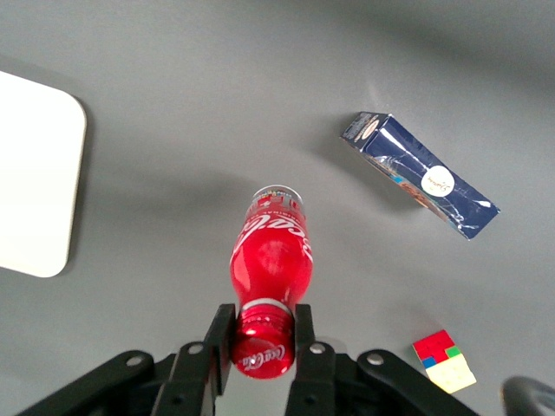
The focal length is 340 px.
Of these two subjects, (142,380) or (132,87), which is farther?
(132,87)

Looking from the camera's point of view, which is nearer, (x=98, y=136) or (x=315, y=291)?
(x=98, y=136)

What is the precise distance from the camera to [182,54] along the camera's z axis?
0.41m

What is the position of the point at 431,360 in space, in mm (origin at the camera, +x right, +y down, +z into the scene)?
(218, 221, 482)

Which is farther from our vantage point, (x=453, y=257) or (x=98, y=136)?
(x=453, y=257)

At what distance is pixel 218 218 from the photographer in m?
0.47

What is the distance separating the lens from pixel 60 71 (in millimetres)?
411

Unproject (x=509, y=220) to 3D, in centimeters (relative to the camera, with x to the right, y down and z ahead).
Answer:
(32.0, 1.7, 46.6)

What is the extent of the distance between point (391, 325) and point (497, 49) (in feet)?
1.32

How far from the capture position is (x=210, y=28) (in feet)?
1.30

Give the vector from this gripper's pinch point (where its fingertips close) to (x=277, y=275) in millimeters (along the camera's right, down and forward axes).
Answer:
(7, -19, 17)

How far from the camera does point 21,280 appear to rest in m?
0.49

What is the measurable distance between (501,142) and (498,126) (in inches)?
0.85

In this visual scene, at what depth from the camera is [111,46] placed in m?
0.40

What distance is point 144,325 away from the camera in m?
0.52

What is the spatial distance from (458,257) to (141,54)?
1.662 feet

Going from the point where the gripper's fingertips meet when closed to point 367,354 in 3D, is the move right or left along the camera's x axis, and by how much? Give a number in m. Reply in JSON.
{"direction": "right", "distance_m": 0.037}

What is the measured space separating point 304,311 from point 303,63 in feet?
1.14

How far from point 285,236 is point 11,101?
436 mm

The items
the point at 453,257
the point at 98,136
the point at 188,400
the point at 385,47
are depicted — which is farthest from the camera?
the point at 453,257

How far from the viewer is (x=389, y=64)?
0.41 m

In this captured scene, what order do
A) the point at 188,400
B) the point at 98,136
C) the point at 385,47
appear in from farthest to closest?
the point at 98,136, the point at 385,47, the point at 188,400

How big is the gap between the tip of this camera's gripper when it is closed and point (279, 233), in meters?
0.06

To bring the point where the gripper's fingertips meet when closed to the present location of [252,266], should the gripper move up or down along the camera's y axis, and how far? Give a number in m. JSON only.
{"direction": "up", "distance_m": 0.022}

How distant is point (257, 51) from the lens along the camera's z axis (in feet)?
1.32

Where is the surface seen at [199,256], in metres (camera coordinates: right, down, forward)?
(-0.119, 0.070, 0.483)

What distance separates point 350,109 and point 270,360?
357 millimetres
